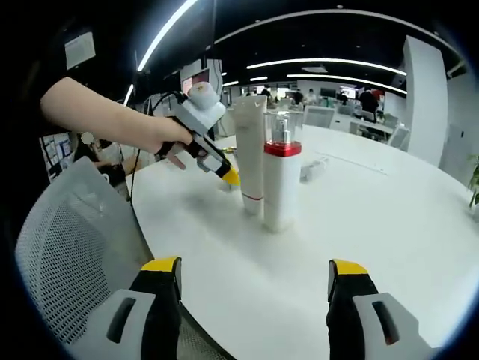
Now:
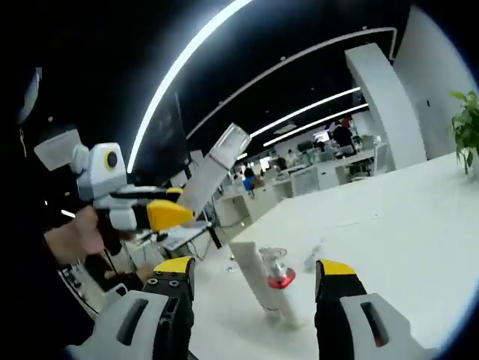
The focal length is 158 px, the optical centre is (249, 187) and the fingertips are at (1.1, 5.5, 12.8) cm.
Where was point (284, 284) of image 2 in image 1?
[286, 151]
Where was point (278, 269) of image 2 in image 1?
[284, 133]
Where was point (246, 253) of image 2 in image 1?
[250, 112]
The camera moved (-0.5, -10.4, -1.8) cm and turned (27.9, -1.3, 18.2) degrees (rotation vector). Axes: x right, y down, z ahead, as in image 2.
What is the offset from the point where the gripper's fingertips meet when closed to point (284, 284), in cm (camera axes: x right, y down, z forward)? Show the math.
Same point in image 1: (286, 151)
Lens distortion: too large to triangulate
Depth by eye ≈ 18.9 cm
Right of the camera ≈ 4.9 cm
Down from the camera ≈ 13.7 cm
From the fingertips = (right, down, depth) - fingertips = (4.9, 13.7, 18.9) - (1.1, 5.5, 12.8) = (3.8, 8.2, 6.1) cm
Between the fingers? no
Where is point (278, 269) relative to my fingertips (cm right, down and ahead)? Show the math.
Same point in image 1: (284, 133)
Lens distortion: too large to triangulate
Depth by eye ≈ 19.8 cm
Right of the camera ≈ 4.1 cm
Down from the camera ≈ 11.6 cm
From the fingertips = (right, down, depth) - fingertips = (4.1, 11.6, 19.8) - (1.1, 5.5, 12.8) = (3.0, 6.1, 7.0) cm
Between the fingers? no
